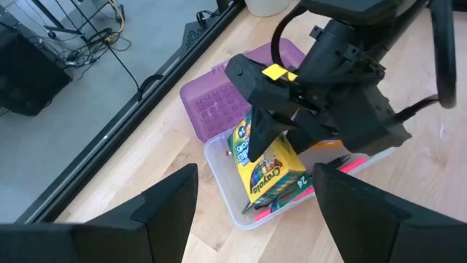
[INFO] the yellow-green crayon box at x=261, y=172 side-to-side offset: 2.0cm right.
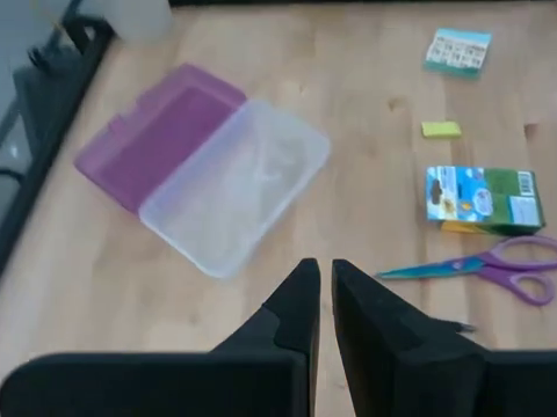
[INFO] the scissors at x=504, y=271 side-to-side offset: 21.2cm right.
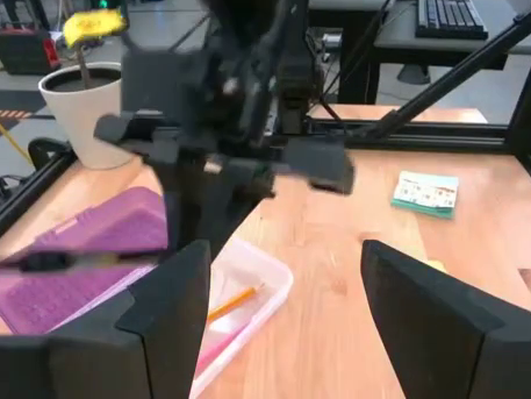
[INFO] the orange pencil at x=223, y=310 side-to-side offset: 4.1cm left.
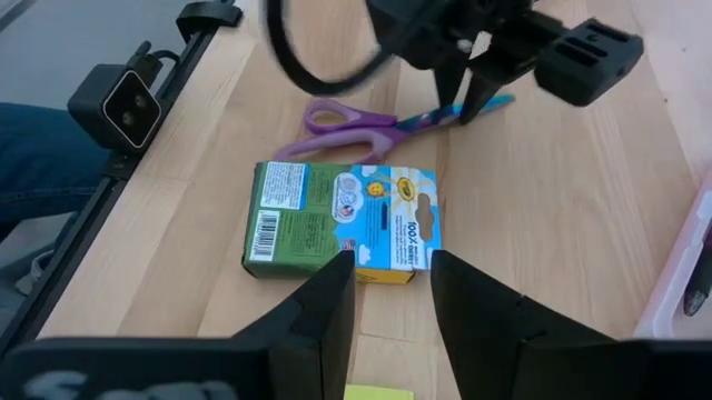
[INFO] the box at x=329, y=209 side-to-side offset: 2.8cm left.
